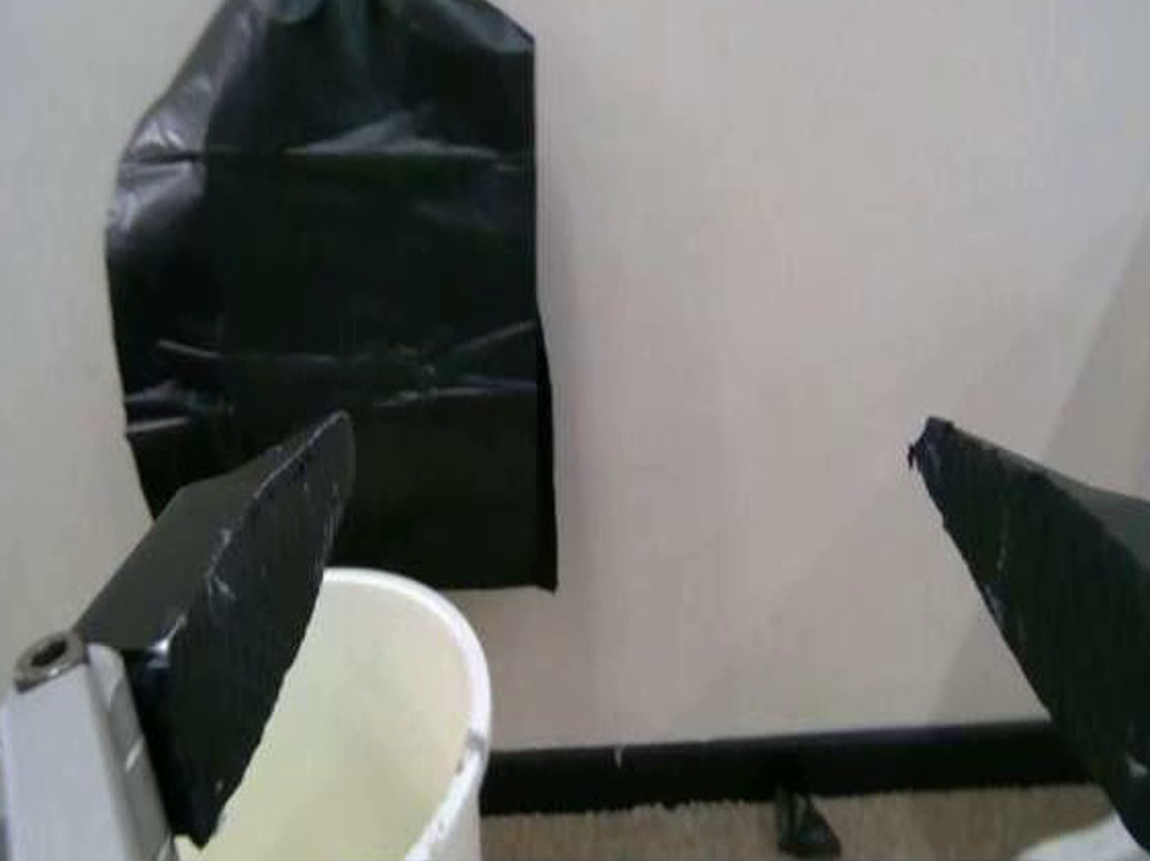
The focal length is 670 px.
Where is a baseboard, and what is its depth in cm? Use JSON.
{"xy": [975, 755], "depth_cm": 61.2}
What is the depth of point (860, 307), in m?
0.519
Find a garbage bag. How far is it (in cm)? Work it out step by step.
Position in the image: (320, 238)
Endpoints: (109, 271), (534, 251)
Size in pixels = √((534 − 109)² + (271 − 251)²) = 425 px
True size ≈ 29.5 cm
Distance = focal length × true size / size in pixels = 670 × 29.5 / 425 = 46.5 cm
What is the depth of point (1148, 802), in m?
0.076
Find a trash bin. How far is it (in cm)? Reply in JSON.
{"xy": [367, 769], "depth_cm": 44.4}
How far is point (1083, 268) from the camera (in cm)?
50.4
